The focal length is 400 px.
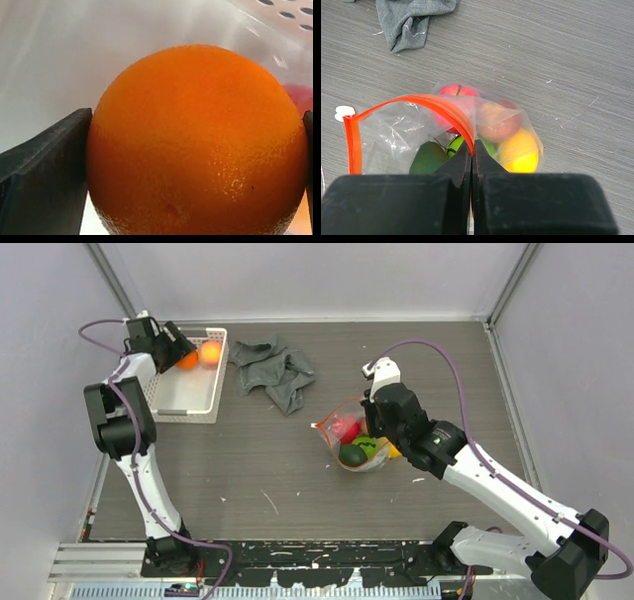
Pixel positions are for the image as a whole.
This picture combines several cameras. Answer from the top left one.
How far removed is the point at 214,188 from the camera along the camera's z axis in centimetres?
10.5

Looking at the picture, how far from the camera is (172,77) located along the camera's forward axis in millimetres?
116

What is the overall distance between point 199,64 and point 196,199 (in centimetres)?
3.9

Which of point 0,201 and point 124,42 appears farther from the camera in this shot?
point 124,42

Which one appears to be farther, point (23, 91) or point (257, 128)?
point (23, 91)

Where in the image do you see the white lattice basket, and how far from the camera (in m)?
(79, 3), 0.174 m

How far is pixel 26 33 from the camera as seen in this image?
170mm

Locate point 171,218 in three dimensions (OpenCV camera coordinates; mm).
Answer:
(4, 26, 108)

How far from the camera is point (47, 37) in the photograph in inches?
6.79

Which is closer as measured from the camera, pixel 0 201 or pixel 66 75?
pixel 0 201

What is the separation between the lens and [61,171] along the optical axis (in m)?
0.115

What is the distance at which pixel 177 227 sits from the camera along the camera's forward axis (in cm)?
10.8

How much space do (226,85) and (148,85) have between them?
0.023 meters

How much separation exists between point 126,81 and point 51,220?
0.044 meters

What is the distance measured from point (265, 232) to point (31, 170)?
0.210 ft

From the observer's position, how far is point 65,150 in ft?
0.389

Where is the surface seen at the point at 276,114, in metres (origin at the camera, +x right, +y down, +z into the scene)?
(0.035, -0.001, 0.114)

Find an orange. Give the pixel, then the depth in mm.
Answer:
(199, 158), 105 mm

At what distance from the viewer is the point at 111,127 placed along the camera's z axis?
11.7cm
